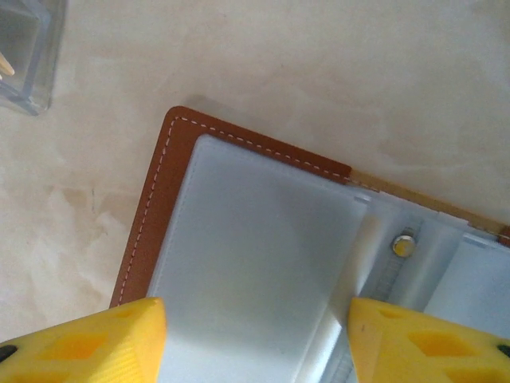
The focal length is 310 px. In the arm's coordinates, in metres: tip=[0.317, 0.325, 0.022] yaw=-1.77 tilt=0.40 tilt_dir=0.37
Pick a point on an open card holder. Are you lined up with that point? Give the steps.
Open card holder: pixel (255, 231)
Going straight down, the gripper lands at: (258, 310)
Offset right in the picture: about -0.001 m
Offset up in the picture: about 0.024 m
Picture right, in the arm's axes = (cos(yaw), sin(yaw)) = (cos(-1.77), sin(-1.77)) = (-0.198, -0.980)
Picture up, in the arm's axes = (-sin(yaw), cos(yaw)) = (0.980, -0.198)
Move = offset right * picture right + offset up * picture up = -0.001 * (-0.198, -0.980) + 0.024 * (0.980, -0.198) = (0.024, -0.004) m
Target = tip + move = (0.317, 0.325) + (0.024, -0.004) = (0.341, 0.321) m
Length of the move = sqrt(0.024^2 + (-0.004)^2) = 0.024 m
Lined up (within 0.02 m)? 0.024 >= 0.02, so no
